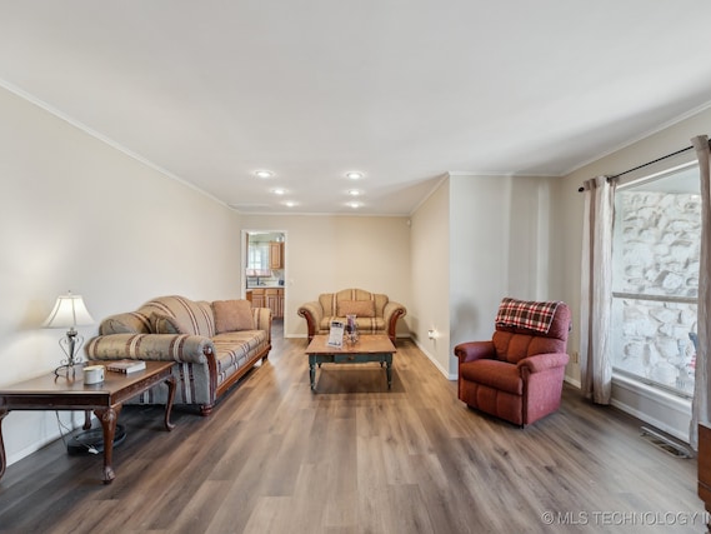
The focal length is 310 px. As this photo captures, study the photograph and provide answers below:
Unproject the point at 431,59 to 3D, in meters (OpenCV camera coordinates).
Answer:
(0.44, -1.20, 1.79)

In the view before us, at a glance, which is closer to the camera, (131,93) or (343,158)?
(131,93)

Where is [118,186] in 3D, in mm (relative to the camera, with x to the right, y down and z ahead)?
(-2345, -793, 3217)

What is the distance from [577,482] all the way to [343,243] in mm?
5194

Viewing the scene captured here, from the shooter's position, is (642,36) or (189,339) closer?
(642,36)

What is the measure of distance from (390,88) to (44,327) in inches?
113

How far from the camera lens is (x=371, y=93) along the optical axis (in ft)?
7.03

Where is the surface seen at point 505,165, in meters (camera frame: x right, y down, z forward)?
(1.75, -1.18, 3.57)

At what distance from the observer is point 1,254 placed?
2187 mm

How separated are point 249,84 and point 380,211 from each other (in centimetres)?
433

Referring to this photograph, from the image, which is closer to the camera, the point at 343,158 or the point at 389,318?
the point at 343,158

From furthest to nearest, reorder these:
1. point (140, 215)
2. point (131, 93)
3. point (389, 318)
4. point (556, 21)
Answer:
1. point (389, 318)
2. point (140, 215)
3. point (131, 93)
4. point (556, 21)

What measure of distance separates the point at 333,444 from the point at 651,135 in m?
3.79

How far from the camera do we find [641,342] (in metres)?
3.01

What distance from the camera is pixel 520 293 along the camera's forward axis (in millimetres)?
3848

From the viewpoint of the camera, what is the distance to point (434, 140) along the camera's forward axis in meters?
2.90

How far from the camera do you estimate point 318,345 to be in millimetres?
3814

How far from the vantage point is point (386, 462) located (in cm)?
219

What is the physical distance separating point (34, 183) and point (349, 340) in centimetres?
316

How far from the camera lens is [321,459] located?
2239mm

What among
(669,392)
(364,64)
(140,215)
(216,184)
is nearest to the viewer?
(364,64)

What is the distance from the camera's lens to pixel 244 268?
21.1 ft

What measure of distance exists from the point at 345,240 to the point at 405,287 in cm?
157
